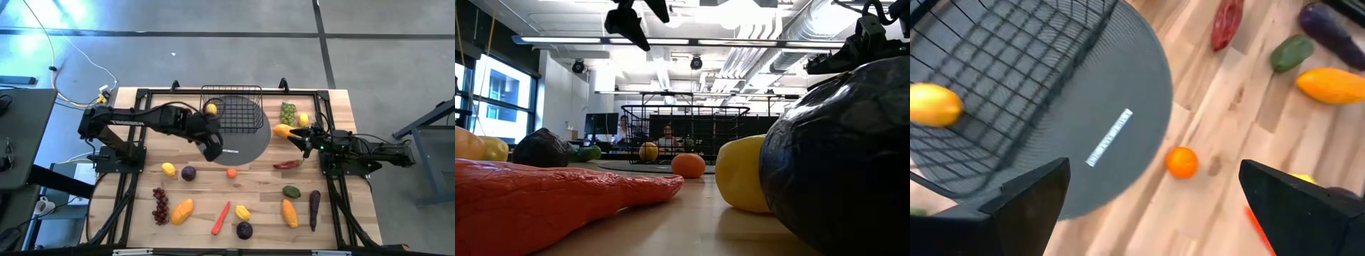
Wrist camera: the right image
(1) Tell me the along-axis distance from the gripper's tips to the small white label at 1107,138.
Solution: 20.9 cm.
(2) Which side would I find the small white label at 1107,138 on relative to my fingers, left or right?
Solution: The small white label at 1107,138? left.
